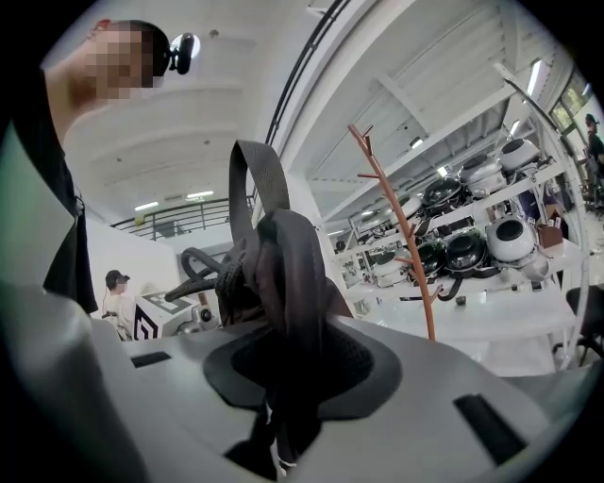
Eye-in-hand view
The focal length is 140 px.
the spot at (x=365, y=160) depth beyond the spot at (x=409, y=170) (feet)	5.3
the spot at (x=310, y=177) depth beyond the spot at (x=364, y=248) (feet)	4.7
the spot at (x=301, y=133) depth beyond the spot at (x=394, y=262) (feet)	0.8
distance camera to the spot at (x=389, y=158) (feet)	8.4
